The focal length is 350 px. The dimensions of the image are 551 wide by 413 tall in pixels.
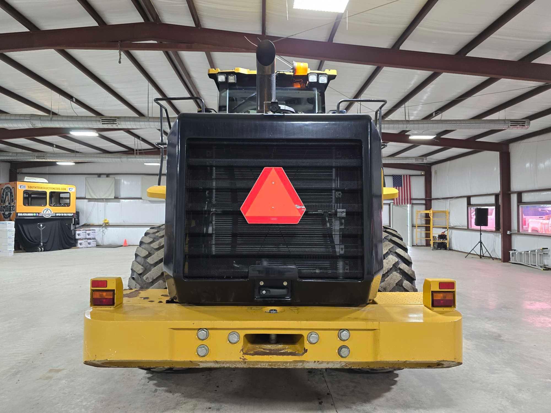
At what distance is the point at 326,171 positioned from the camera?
2529 millimetres

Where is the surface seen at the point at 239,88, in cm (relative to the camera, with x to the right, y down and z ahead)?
(-44, -145, 425)

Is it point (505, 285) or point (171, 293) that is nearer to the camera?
point (171, 293)

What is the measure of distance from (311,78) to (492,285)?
25.7 feet

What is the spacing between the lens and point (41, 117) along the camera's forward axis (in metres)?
11.1

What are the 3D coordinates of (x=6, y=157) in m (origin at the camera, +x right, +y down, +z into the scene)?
(-14.04, -2.57, 18.11)

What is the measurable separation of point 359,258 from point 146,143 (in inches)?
675

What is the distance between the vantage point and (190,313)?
2428 millimetres

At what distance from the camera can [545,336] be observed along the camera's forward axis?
495 centimetres

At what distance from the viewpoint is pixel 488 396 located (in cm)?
325

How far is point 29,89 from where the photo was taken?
10.5 m

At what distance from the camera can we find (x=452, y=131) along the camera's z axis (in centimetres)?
1451

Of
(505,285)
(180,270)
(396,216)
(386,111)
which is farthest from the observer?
(396,216)

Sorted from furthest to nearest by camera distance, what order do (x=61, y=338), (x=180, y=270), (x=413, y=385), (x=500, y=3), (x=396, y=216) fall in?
(x=396, y=216), (x=500, y=3), (x=61, y=338), (x=413, y=385), (x=180, y=270)

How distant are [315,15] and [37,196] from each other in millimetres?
18065

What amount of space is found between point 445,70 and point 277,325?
739 centimetres

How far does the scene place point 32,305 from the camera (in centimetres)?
665

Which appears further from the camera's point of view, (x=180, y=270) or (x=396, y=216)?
(x=396, y=216)

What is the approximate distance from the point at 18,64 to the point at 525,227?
58.0 ft

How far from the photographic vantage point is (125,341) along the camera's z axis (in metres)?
2.27

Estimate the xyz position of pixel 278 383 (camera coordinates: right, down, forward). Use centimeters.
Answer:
(3, 171, 336)

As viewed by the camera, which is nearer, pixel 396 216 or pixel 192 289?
pixel 192 289

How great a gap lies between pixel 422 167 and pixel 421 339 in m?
21.0
